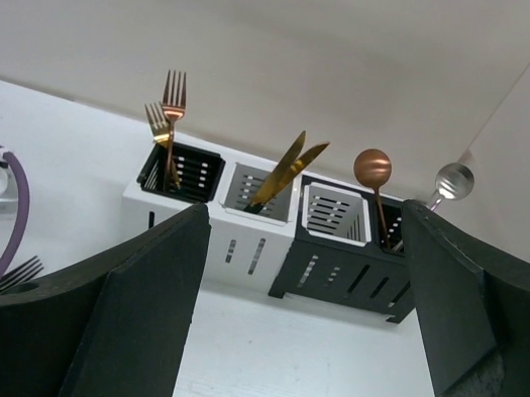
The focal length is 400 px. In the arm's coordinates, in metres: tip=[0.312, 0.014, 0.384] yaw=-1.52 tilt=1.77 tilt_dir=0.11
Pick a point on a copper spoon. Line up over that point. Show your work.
Copper spoon: pixel (372, 167)
Going straight down, the gripper lands: below the image
Offset right in the image: about 0.138 m
Offset up in the image: about 0.292 m
Image right, in the arm's axes = (cos(yaw), sin(yaw)) = (cos(-1.52), sin(-1.52)) = (0.051, -0.999)
Image up, in the arm's axes = (-sin(yaw), cos(yaw)) = (0.999, 0.051)
Move = offset right * image right + offset up * image up = 0.138 * (0.051, -0.999) + 0.292 * (0.999, 0.051) = (0.299, -0.123) m
Goal = tip + move = (0.312, 0.014) + (0.299, -0.123) = (0.611, -0.109) m
Distance to move = sqrt(0.299^2 + (-0.123)^2) = 0.323 m
Lined up before moving (within 0.02 m)? 0.323 >= 0.02, so no
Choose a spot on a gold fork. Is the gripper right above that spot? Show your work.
Gold fork: pixel (174, 98)
Going straight down, the gripper lands: below the image
Offset right in the image: about -0.118 m
Offset up in the image: about 0.311 m
Image right, in the arm's axes = (cos(yaw), sin(yaw)) = (cos(-1.52), sin(-1.52)) = (0.051, -0.999)
Image up, in the arm's axes = (-sin(yaw), cos(yaw)) = (0.999, 0.051)
Move = offset right * image right + offset up * image up = -0.118 * (0.051, -0.999) + 0.311 * (0.999, 0.051) = (0.305, 0.134) m
Goal = tip + move = (0.312, 0.014) + (0.305, 0.134) = (0.617, 0.148) m
Distance to move = sqrt(0.305^2 + 0.134^2) = 0.333 m
Lined up (within 0.02 m)? 0.333 >= 0.02, so no
